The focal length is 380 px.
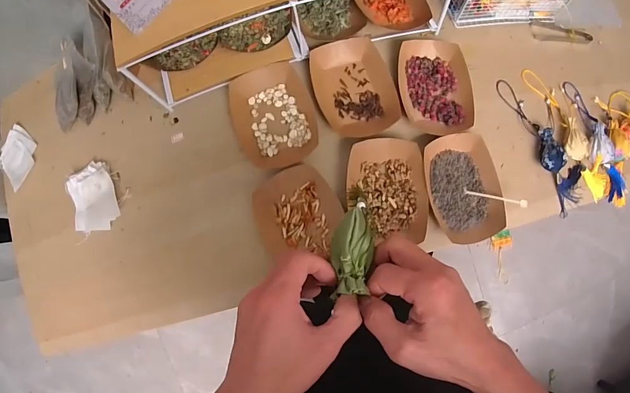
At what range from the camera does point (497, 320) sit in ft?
4.593

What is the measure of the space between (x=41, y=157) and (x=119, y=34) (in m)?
0.369

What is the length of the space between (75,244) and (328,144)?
1.581 ft

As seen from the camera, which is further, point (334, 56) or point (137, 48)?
point (334, 56)

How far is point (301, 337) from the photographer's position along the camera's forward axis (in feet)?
0.798

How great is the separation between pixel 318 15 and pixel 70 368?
5.398 feet

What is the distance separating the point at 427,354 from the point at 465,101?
0.487m

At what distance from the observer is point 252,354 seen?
9.56 inches

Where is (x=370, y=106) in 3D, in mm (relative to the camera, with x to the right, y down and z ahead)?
(91, -151, 621)

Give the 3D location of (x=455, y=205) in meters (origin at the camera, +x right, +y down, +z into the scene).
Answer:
(0.223, 0.009, 0.583)

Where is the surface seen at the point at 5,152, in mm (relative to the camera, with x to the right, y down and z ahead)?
(-662, -130, 626)

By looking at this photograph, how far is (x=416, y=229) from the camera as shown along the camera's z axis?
1.907ft

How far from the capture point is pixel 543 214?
58.9 centimetres

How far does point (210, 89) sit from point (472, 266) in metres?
1.132

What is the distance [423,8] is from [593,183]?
17.95 inches

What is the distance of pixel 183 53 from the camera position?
1.918 feet

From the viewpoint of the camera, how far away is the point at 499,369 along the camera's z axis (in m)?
0.237

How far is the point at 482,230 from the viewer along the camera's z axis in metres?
0.581

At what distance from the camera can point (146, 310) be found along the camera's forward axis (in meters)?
0.582
